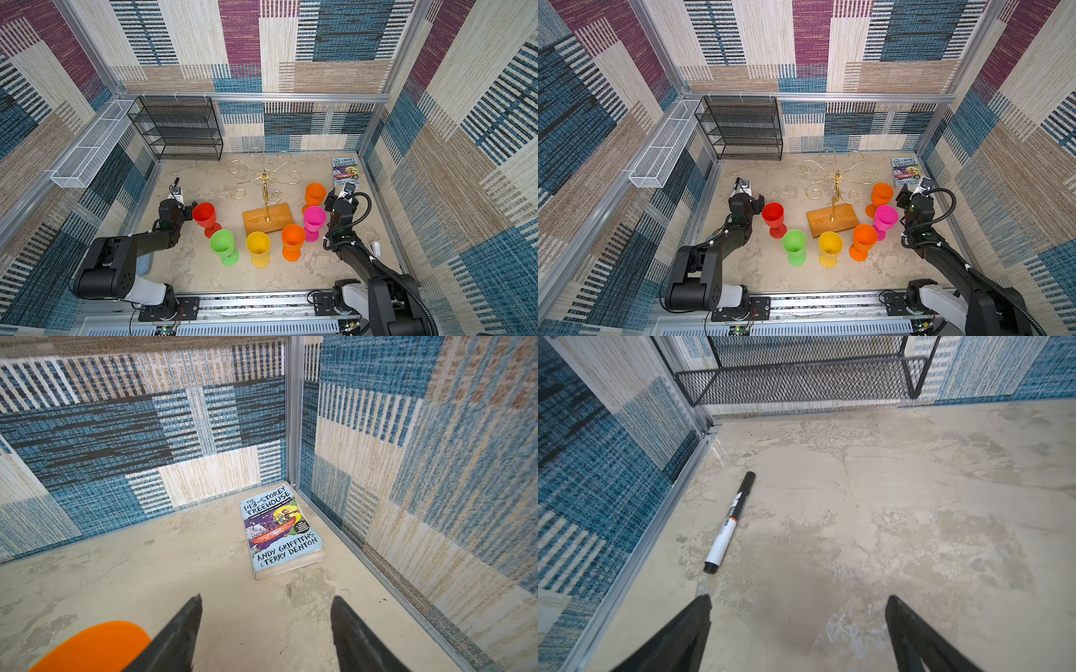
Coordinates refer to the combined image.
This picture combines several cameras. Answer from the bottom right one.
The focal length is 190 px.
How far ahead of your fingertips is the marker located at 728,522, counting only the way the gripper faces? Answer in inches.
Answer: about 5.6 in
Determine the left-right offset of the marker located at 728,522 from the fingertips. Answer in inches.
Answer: left: 3.3 in
